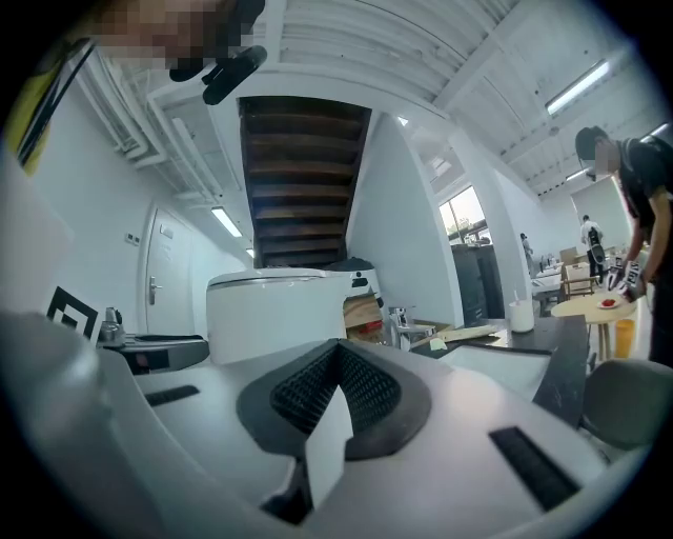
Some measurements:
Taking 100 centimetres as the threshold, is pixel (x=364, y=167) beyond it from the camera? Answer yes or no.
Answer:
Yes
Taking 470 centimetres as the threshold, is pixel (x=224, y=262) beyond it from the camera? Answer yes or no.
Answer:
No
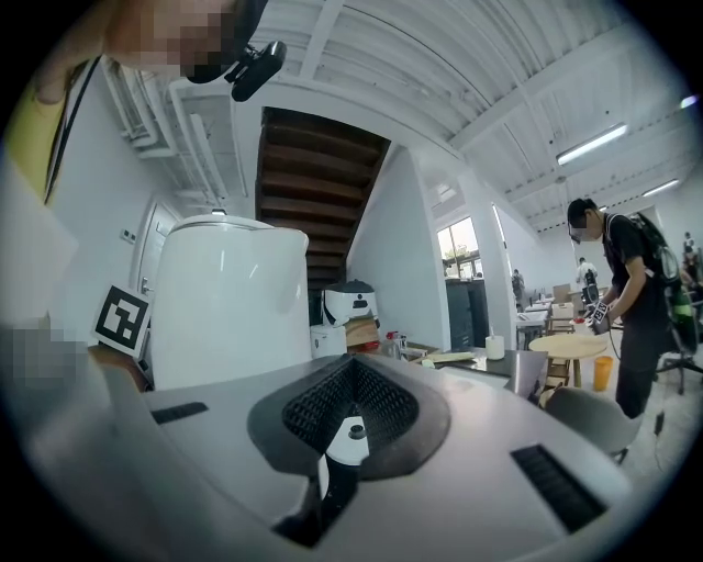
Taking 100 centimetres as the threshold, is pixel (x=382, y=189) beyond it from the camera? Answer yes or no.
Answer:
Yes
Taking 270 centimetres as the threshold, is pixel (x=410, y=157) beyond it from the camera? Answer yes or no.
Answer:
No
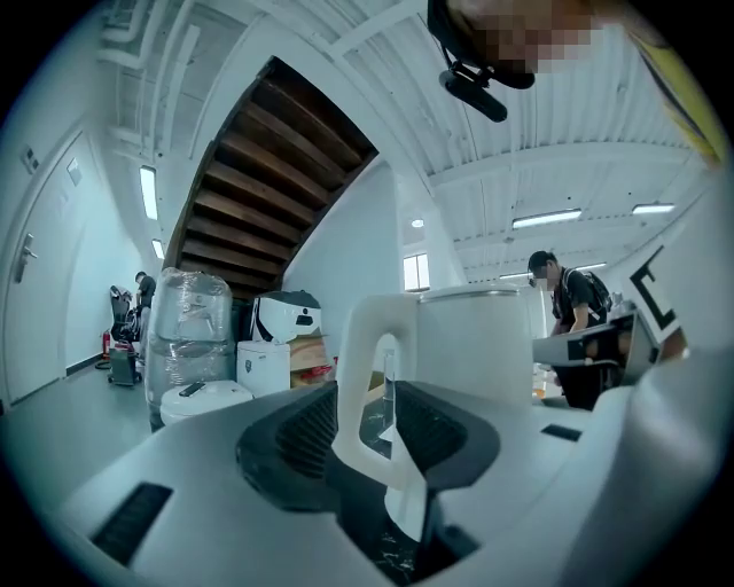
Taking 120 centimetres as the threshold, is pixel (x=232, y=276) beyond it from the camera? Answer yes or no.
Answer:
Yes
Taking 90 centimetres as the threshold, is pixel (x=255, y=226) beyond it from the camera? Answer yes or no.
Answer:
Yes
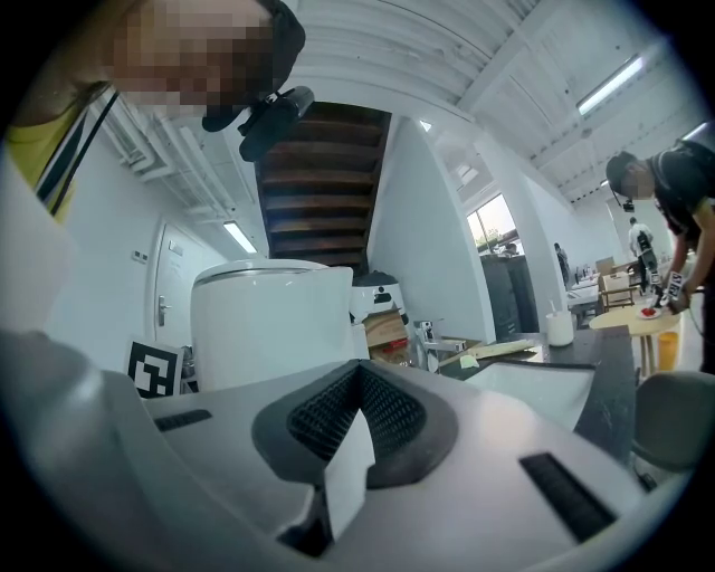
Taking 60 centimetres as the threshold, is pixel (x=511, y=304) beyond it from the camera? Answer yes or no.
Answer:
Yes
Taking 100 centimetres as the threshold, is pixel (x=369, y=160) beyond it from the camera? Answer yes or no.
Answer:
Yes
